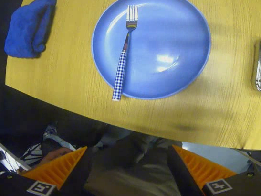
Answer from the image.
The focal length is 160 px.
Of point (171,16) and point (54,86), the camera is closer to point (171,16).
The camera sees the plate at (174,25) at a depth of 23.3 cm.
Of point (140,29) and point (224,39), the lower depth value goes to point (224,39).
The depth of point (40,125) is 117.8 cm.
